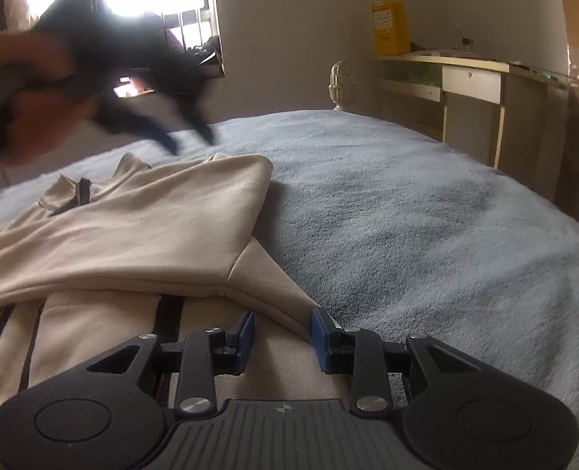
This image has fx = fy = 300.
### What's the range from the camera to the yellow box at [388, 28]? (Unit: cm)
Approx. 104 centimetres.

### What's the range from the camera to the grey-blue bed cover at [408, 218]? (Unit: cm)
Approx. 24 centimetres.

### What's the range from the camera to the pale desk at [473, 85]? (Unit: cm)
Approx. 75 centimetres.

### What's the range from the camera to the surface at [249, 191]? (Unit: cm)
Approx. 26 centimetres.

